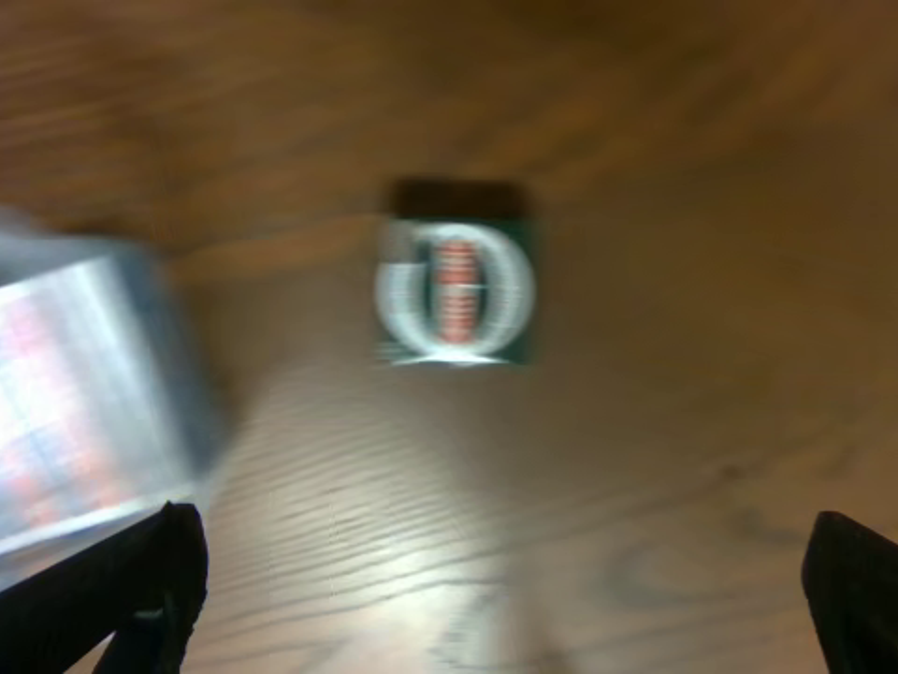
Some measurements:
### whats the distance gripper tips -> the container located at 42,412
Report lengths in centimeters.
roughly 23.1 centimeters

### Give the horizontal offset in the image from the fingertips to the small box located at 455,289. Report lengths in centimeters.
2.0 centimeters to the left

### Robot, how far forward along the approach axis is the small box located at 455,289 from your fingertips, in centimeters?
roughly 16.1 centimeters

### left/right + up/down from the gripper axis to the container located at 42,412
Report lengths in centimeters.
18.3 centimeters to the left and 5.5 centimeters down

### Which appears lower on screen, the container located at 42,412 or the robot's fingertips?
the robot's fingertips

